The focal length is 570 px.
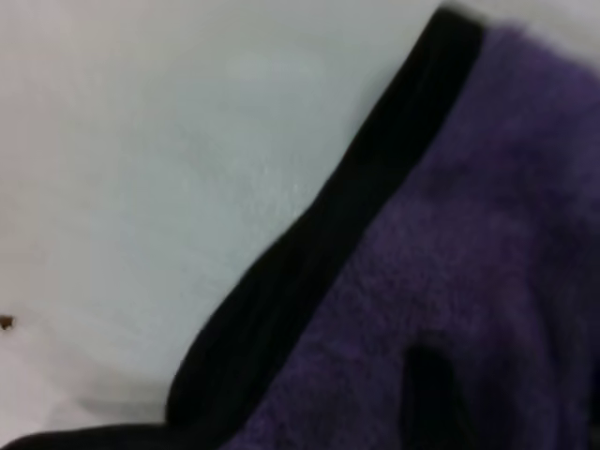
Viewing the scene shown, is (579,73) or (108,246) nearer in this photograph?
(579,73)

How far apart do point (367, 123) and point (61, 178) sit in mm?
77

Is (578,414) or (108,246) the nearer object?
(578,414)

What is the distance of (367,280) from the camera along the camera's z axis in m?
0.127

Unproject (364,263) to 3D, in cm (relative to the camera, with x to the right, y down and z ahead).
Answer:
(1.6, 0.8, 12.8)

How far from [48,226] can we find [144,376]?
4.5 cm

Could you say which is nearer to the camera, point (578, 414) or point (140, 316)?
point (578, 414)

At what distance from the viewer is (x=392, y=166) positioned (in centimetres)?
12.7

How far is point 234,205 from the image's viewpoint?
0.139 meters

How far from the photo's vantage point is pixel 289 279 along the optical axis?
129 millimetres

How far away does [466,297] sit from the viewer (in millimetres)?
126

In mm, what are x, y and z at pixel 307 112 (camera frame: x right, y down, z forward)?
(3, -28, 135)

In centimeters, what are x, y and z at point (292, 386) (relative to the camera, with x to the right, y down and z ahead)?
(-0.1, 3.5, 12.8)

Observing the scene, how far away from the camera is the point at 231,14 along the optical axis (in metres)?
0.135

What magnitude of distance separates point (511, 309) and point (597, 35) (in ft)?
0.206

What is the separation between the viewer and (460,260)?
0.126m

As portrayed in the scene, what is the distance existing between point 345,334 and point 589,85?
0.246 feet

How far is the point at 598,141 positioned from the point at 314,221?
63 millimetres

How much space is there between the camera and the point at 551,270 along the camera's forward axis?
12.7cm

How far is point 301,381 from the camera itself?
0.128m
